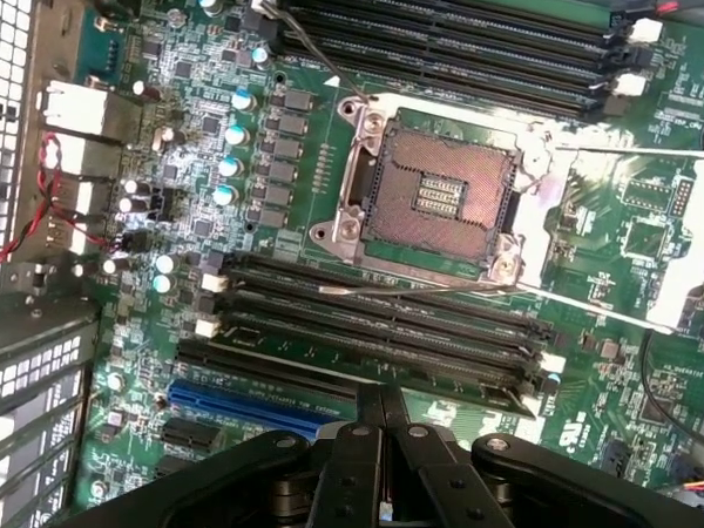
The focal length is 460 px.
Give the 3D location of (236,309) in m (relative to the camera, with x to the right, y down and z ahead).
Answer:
(-0.052, 0.020, 0.206)

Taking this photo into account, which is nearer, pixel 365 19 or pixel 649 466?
pixel 365 19

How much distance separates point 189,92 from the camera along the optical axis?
204mm

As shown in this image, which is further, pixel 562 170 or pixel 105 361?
pixel 105 361

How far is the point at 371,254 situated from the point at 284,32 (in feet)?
0.33

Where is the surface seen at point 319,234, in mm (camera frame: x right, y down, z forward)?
(-15, -14, 210)

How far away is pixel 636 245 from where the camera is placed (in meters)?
0.20

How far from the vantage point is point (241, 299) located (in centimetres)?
20.8

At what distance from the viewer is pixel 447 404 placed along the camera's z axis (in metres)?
0.22

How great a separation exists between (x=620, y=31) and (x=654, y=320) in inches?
4.49

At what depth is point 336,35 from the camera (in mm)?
195

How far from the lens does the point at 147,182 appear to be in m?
0.21

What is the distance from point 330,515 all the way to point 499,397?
0.14 meters

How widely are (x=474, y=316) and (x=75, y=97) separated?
0.614 feet

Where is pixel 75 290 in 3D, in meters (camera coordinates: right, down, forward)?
(-0.133, 0.013, 0.218)

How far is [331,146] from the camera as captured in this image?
204 millimetres

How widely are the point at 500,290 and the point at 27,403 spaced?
0.20 m

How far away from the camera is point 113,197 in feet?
0.69

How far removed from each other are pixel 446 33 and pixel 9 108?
0.563 ft

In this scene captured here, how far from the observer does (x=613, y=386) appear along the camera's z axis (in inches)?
8.35
